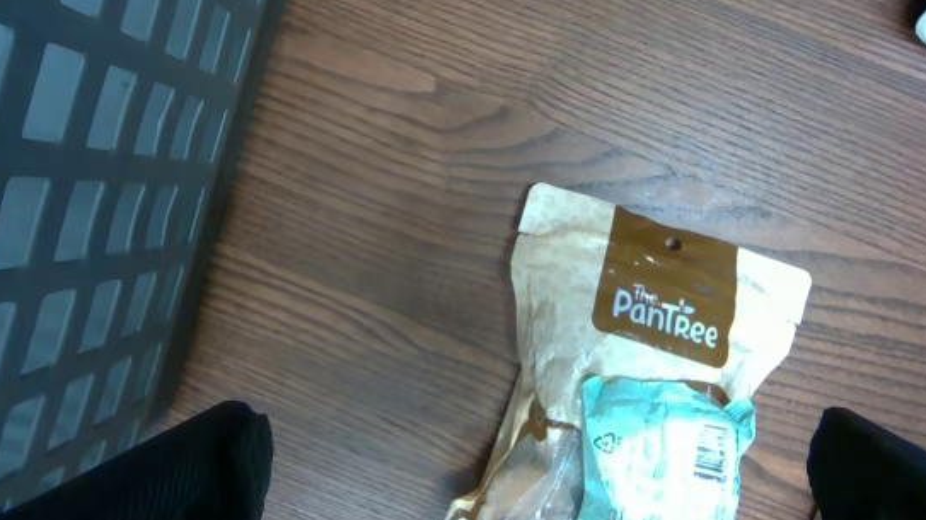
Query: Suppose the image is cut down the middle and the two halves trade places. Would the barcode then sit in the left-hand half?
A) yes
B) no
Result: A)
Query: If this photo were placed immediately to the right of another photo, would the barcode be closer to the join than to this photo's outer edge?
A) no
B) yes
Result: A)
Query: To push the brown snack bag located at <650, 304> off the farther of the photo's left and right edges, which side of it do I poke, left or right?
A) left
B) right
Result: B)
